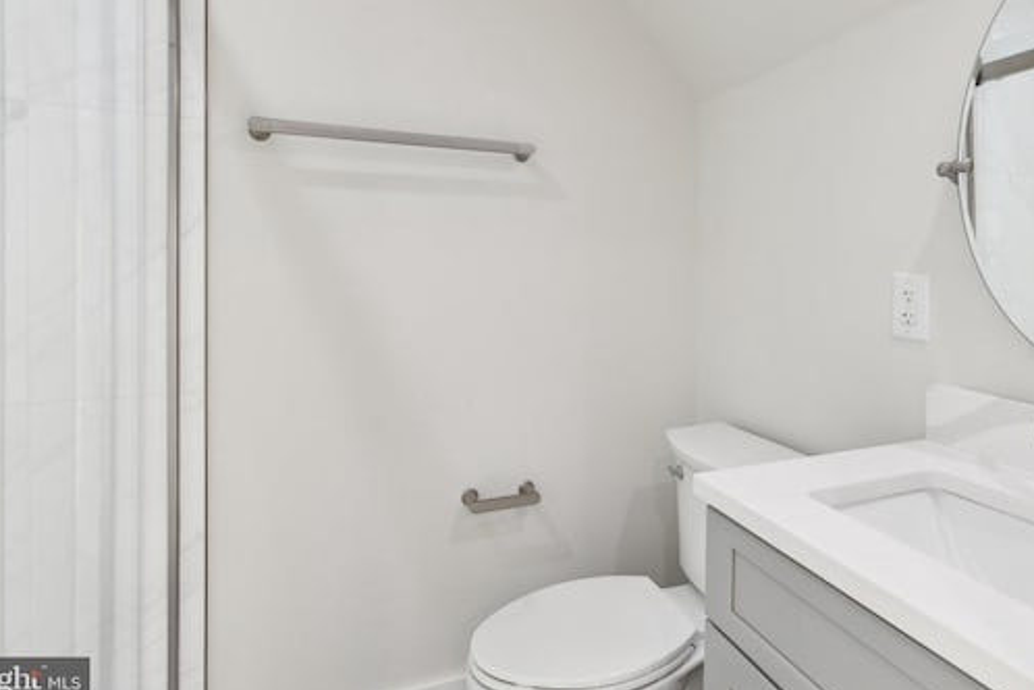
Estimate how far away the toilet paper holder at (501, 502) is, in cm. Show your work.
Edge pixels: (461, 502), (540, 492)
Real span: about 19.4 cm
Span in pixels = sqrt((540 - 461)^2 + (502 - 492)^2) = 80 px
Focal length: about 650 px
Distance from the camera = focal length * real span / span in pixels = 650 * 19.4 / 80 = 157.6 cm
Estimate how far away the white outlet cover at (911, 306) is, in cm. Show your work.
Edge pixels: (911, 272), (911, 341)
Real span: about 12.3 cm
Span in pixels = 341 - 272 = 69 px
Distance from the camera = focal length * real span / span in pixels = 650 * 12.3 / 69 = 115.9 cm
